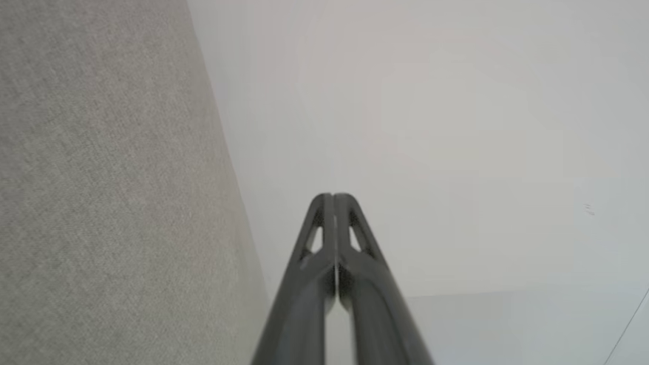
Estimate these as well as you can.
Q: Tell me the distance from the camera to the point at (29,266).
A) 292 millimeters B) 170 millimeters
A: B
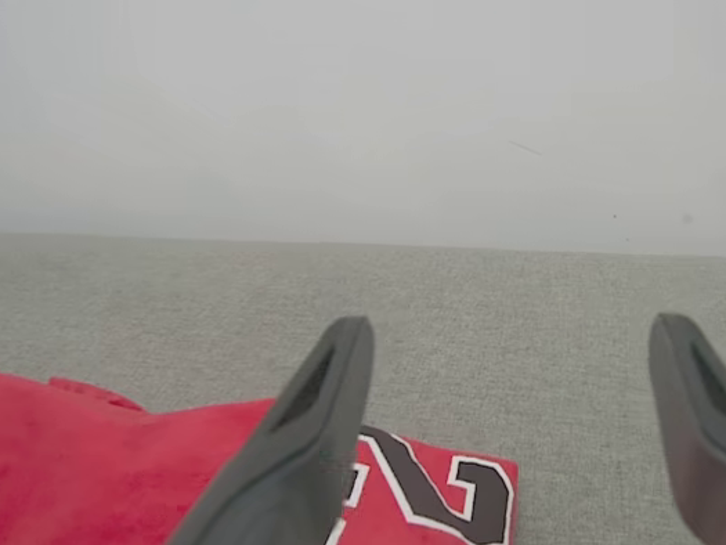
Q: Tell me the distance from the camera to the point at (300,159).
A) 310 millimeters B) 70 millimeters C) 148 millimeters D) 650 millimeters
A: D
